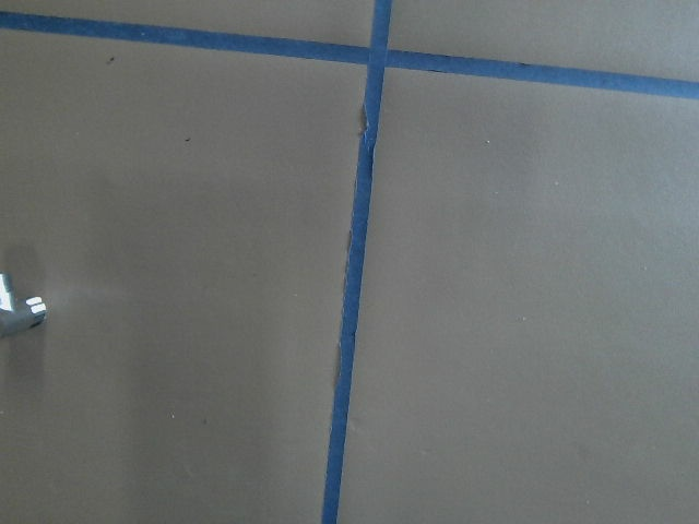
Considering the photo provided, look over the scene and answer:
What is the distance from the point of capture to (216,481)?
0.33m

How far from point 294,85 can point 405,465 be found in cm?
25.1

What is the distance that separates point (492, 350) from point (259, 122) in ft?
0.67

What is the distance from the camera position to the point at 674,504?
33.4 centimetres

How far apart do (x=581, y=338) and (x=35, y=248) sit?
349 mm

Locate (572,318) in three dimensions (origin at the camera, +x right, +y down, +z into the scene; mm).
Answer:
(141, 37, 322)

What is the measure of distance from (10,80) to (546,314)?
14.23 inches

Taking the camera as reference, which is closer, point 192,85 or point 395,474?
point 192,85

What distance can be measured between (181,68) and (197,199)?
0.259ft

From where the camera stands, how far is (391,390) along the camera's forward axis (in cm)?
32.5

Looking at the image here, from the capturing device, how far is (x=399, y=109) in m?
0.31

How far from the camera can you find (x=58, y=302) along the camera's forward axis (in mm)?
318

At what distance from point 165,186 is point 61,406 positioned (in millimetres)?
158

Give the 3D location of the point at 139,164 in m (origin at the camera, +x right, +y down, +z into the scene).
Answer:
(-0.130, -0.059, 0.310)

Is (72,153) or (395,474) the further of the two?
(395,474)

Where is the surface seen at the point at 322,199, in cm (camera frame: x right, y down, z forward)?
(-1.7, -3.8, 31.3)

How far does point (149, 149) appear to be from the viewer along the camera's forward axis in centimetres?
30.9

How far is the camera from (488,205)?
1.031ft

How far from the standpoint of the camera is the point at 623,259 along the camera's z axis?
0.32m

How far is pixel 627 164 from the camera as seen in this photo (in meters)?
0.31
